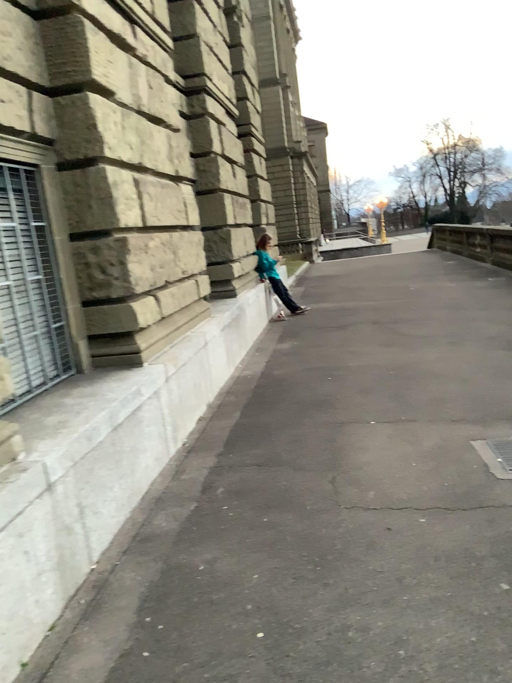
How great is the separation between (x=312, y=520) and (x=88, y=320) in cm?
222

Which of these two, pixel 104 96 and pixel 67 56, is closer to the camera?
pixel 67 56

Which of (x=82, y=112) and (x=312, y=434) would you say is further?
(x=312, y=434)

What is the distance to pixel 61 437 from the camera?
9.53 feet

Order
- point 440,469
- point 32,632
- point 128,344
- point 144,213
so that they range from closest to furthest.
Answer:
point 32,632, point 440,469, point 128,344, point 144,213

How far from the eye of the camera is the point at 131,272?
4422 mm

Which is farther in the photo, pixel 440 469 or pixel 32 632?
pixel 440 469

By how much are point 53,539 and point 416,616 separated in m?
1.67

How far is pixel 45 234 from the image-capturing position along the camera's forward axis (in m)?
4.09

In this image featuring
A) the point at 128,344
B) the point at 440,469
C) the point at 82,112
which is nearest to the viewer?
the point at 440,469

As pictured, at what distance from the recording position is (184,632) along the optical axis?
2445mm

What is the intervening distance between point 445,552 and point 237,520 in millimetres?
1166

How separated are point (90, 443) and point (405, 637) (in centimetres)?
183

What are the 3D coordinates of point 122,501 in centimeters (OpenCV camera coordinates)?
(-82, 104, 353)

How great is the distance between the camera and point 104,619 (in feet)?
8.42

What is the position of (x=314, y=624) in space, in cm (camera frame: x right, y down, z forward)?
(26, 124, 242)

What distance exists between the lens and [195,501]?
3604 millimetres

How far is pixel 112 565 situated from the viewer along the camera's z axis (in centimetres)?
296

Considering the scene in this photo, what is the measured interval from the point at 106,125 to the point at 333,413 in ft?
9.68

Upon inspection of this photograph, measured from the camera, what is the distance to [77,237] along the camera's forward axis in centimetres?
416

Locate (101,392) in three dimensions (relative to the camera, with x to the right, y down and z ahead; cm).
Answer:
(-101, 38, 374)

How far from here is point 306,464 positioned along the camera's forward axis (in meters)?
4.00

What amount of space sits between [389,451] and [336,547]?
128 cm
